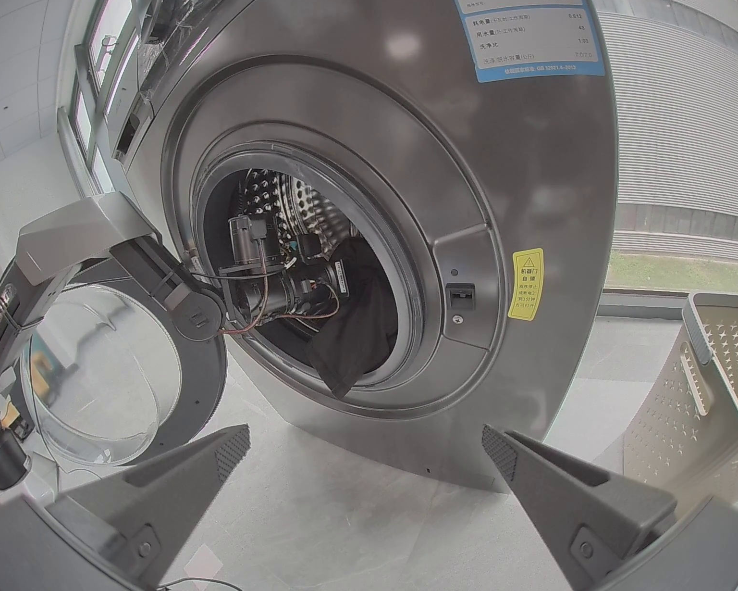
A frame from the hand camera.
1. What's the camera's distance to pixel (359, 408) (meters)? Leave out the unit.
0.372
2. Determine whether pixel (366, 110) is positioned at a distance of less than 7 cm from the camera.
no
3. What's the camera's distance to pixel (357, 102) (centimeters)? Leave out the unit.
13.0
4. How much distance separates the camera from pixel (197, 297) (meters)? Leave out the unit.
0.223
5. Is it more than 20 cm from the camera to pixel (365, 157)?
no
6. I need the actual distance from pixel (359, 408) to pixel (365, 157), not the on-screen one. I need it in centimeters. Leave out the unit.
34.7
